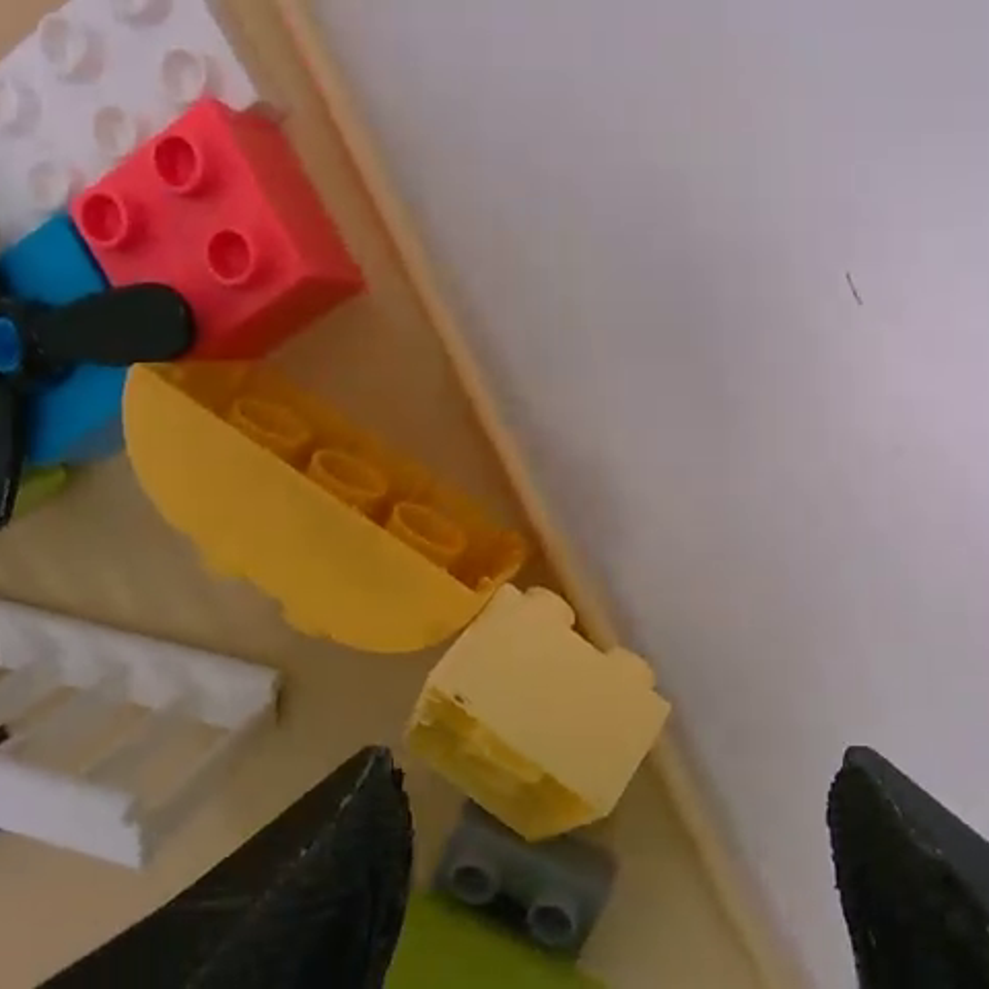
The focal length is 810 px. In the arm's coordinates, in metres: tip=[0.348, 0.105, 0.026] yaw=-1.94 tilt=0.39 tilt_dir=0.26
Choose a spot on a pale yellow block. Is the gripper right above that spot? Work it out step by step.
Pale yellow block: pixel (547, 711)
Spot straight below the gripper: (657, 702)
Error right in the image ≈ -0.015 m
Error up in the image ≈ 0.001 m
Image right, in the arm's axes = (cos(yaw), sin(yaw)) = (cos(-1.94), sin(-1.94)) = (-0.361, -0.933)
Image up, in the arm's axes = (-sin(yaw), cos(yaw)) = (0.933, -0.361)
Move = error right × image right + error up × image up = -0.015 × (-0.361, -0.933) + 0.001 × (0.933, -0.361) = (0.006, 0.014) m
Goal = tip + move = (0.348, 0.105) + (0.006, 0.014) = (0.354, 0.119) m
Length of the move = √(0.006² + 0.014²) = 0.015 m
Lined up (within 0.02 m)? 0.015 < 0.02, so yes
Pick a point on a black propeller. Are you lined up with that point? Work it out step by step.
Black propeller: pixel (87, 332)
Spot straight below the gripper: (657, 702)
Error right in the image ≈ -0.091 m
Error up in the image ≈ 0.057 m
Image right, in the arm's axes = (cos(yaw), sin(yaw)) = (cos(-1.94), sin(-1.94)) = (-0.361, -0.933)
Image up, in the arm's axes = (-sin(yaw), cos(yaw)) = (0.933, -0.361)
Move = error right × image right + error up × image up = -0.091 × (-0.361, -0.933) + 0.057 × (0.933, -0.361) = (0.086, 0.064) m
Goal = tip + move = (0.348, 0.105) + (0.086, 0.064) = (0.434, 0.169) m
Length of the move = √(0.086² + 0.064²) = 0.107 m
Lined up (within 0.02 m)? 0.107 ≥ 0.02, so no
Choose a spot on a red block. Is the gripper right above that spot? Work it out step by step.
Red block: pixel (223, 229)
Spot straight below the gripper: (657, 702)
Error right in the image ≈ -0.067 m
Error up in the image ≈ 0.073 m
Image right, in the arm's axes = (cos(yaw), sin(yaw)) = (cos(-1.94), sin(-1.94)) = (-0.361, -0.933)
Image up, in the arm's axes = (-sin(yaw), cos(yaw)) = (0.933, -0.361)
Move = error right × image right + error up × image up = -0.067 × (-0.361, -0.933) + 0.073 × (0.933, -0.361) = (0.092, 0.036) m
Goal = tip + move = (0.348, 0.105) + (0.092, 0.036) = (0.440, 0.141) m
Length of the move = √(0.092² + 0.036²) = 0.099 m
Lined up (within 0.02 m)? 0.099 ≥ 0.02, so no
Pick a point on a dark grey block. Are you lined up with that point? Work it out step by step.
Dark grey block: pixel (524, 876)
Spot straight below the gripper: (657, 702)
Error right in the image ≈ -0.026 m
Error up in the image ≈ -0.038 m
Image right, in the arm's axes = (cos(yaw), sin(yaw)) = (cos(-1.94), sin(-1.94)) = (-0.361, -0.933)
Image up, in the arm's axes = (-sin(yaw), cos(yaw)) = (0.933, -0.361)
Move = error right × image right + error up × image up = -0.026 × (-0.361, -0.933) + (-0.038) × (0.933, -0.361) = (-0.026, 0.038) m
Goal = tip + move = (0.348, 0.105) + (-0.026, 0.038) = (0.322, 0.143) m
Length of the move = √((-0.026)² + 0.038²) = 0.046 m
Lined up (within 0.02 m)? 0.046 ≥ 0.02, so no
